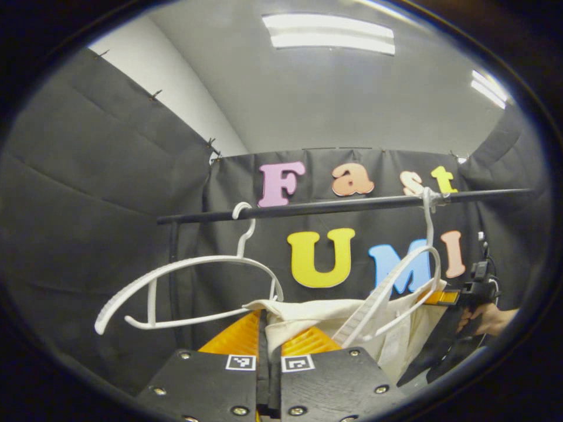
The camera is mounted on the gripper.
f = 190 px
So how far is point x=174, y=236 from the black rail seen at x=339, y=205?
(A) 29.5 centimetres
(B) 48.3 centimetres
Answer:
(A)
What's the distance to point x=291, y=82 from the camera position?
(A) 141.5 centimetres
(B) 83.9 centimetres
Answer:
(A)
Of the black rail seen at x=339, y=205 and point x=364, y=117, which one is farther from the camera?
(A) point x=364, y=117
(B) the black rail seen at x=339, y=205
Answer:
(A)
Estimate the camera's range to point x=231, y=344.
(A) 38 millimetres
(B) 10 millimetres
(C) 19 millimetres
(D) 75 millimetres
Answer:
(D)
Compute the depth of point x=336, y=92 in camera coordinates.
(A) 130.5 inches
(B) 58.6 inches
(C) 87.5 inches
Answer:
(B)
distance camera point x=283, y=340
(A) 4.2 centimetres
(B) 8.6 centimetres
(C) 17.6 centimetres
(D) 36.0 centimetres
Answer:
(B)
